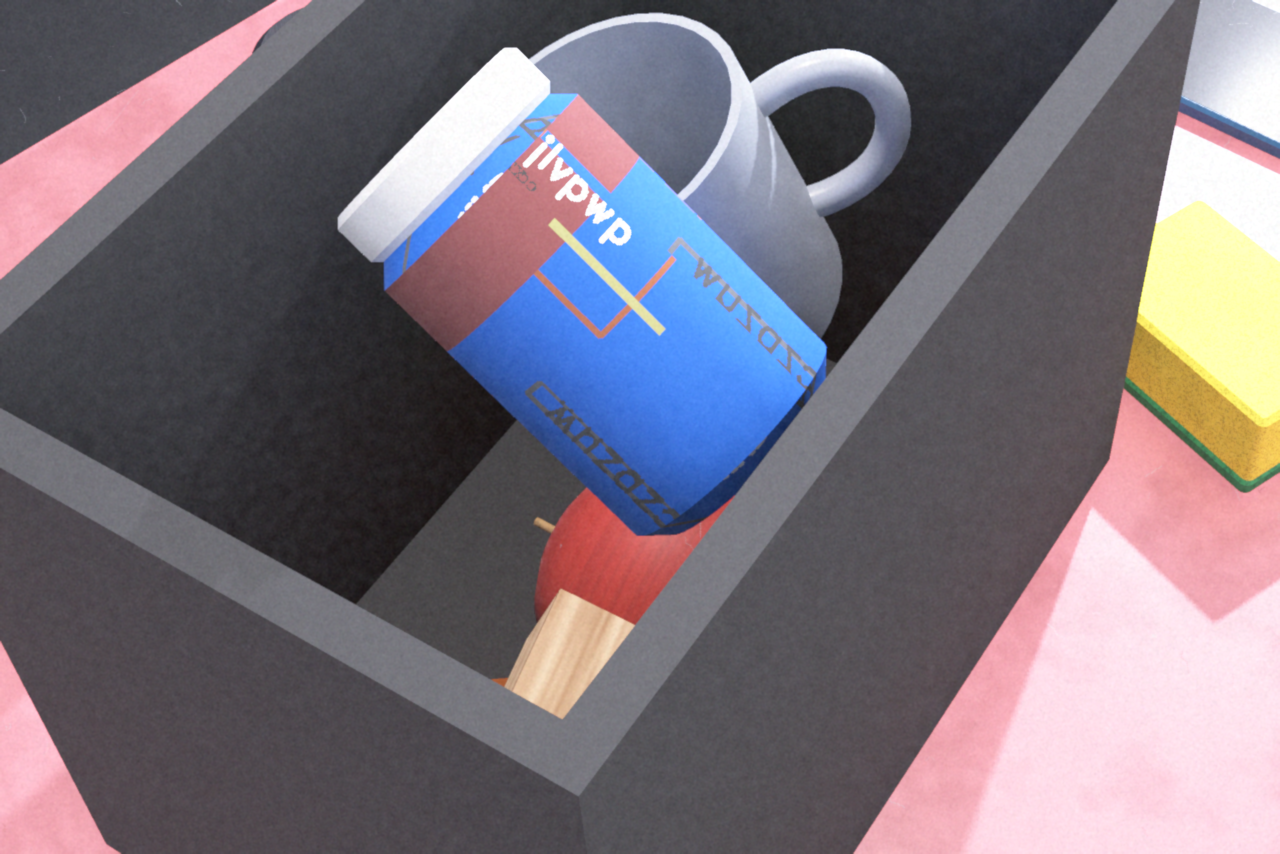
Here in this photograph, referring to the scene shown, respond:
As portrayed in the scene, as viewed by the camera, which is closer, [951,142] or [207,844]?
[207,844]

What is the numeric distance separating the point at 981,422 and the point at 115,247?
0.229m

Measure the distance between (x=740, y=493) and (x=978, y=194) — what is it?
10.8 cm

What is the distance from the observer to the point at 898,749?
2.096 feet

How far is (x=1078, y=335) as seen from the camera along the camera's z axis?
0.617m

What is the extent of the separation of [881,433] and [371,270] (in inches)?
7.99

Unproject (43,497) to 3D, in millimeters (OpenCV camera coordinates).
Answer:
(-134, 16, 471)

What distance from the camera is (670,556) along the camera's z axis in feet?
1.835

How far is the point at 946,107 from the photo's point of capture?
0.643 meters

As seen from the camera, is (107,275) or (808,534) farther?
(107,275)

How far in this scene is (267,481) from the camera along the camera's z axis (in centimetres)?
62.9

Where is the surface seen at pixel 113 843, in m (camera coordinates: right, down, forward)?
(-0.164, 0.130, 0.654)

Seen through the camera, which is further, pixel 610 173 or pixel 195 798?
pixel 195 798

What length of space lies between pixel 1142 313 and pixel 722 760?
1.007ft

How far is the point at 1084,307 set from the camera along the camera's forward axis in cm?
60.9

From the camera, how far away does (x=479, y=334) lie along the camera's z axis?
492 millimetres

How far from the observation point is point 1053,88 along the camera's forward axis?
535 mm

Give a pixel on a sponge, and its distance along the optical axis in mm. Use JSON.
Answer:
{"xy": [1212, 344], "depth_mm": 715}
